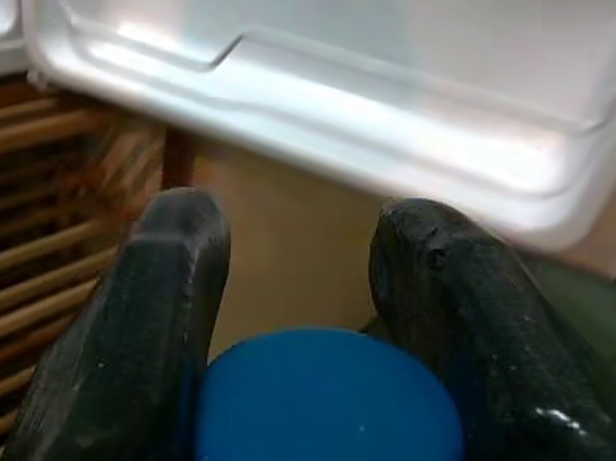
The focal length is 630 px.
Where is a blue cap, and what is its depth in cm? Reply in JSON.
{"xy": [325, 429], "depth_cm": 6.3}
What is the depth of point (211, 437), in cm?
6.2
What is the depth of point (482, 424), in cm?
6.2
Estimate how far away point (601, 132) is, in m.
0.23
